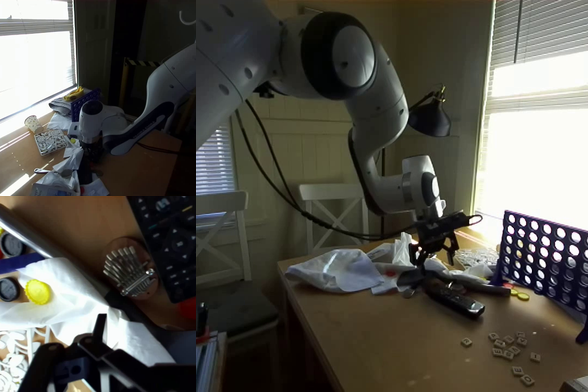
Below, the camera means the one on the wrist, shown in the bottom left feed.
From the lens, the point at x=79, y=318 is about 23.4 cm away.
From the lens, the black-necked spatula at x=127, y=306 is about 20.3 cm away.
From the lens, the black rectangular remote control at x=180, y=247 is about 17.0 cm away.
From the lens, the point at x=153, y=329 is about 20.0 cm away.
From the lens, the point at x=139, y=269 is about 19.4 cm away.
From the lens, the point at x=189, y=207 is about 16.0 cm away.
